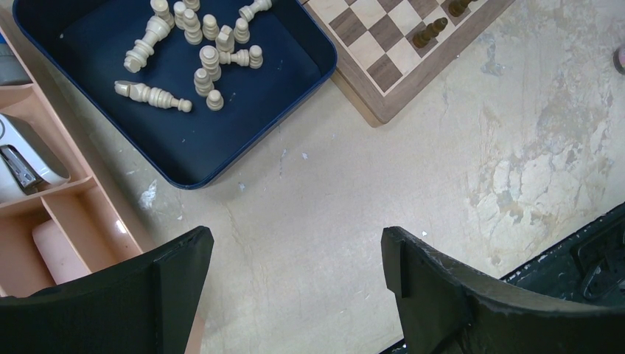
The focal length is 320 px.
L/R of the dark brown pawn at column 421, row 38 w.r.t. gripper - Right
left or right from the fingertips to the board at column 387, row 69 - Right
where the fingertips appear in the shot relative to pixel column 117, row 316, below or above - Above
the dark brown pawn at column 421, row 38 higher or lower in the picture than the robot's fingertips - Higher
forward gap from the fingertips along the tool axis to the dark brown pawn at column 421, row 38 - 0.25 metres
